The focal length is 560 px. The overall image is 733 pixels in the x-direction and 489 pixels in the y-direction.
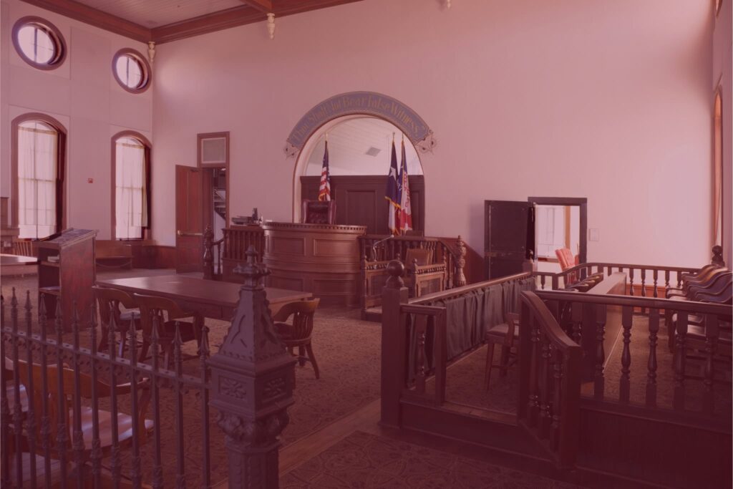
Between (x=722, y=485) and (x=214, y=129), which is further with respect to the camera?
(x=214, y=129)

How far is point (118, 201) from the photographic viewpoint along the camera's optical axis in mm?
13344

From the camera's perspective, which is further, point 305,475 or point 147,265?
point 147,265

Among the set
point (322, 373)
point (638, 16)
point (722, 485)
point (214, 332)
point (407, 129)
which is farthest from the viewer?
point (407, 129)

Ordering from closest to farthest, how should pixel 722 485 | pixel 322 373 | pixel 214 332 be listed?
1. pixel 722 485
2. pixel 322 373
3. pixel 214 332

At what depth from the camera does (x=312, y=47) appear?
11461mm

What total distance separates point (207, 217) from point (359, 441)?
35.4ft

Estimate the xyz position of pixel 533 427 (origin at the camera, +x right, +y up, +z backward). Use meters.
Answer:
(0.94, -1.03, -3.16)

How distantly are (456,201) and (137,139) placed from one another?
8.21 m

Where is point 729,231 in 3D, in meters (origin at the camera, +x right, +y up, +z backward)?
(3.94, 0.14, -6.11)

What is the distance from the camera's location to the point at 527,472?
10.0 ft

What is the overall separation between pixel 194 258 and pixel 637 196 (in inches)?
359

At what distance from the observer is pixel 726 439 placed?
2.74 metres

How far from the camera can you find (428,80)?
10.1m

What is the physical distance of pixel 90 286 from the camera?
641cm

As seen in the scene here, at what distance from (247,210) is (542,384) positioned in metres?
10.0

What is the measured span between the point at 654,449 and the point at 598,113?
6.94m

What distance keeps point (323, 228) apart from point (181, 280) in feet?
10.0

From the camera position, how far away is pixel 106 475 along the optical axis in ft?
8.13

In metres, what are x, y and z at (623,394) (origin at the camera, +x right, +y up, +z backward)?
(1.35, -0.79, -2.97)

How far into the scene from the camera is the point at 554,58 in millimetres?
9047

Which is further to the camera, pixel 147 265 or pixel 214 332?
pixel 147 265

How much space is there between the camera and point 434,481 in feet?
9.52
